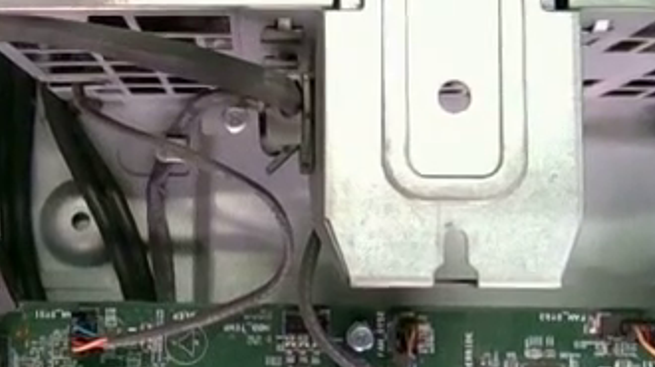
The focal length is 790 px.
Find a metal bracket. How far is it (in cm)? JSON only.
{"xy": [453, 171], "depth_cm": 14.6}
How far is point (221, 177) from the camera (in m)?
0.243
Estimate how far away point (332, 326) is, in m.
0.226
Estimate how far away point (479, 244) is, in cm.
14.5
